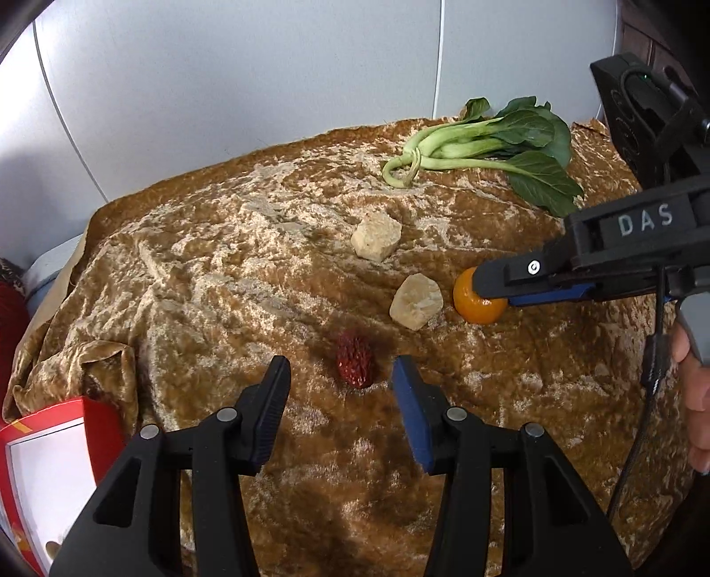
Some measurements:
(1) What's the 3D distance point (280, 200) to the orange near (477, 302)? Give it in mm. Leave out the unit.
Solution: 161
(2) What's the 3D distance point (141, 129) to point (382, 128)? Give it in mm. Leave out the unit.
Solution: 250
(3) What's the 3D distance point (407, 411) to point (333, 183)? Give it in mm. Leave out the unit.
Solution: 183
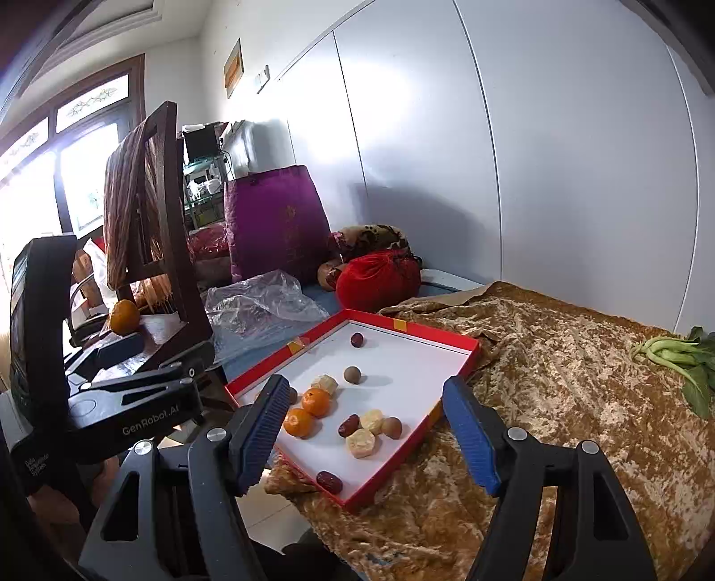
(4) What's the 3D distance the tray near (415, 330) to point (324, 177)? Give it in mm. Leave out the unit.
Solution: 659
(5) What's the 3D distance the dates near (349, 425) to point (295, 487)? Give it in mm. Leave out the unit.
Solution: 91
(6) What's the 3D distance the round fruits near (352, 374) to the cloth near (558, 393)? Give it in mm. Leave out the unit.
Solution: 271
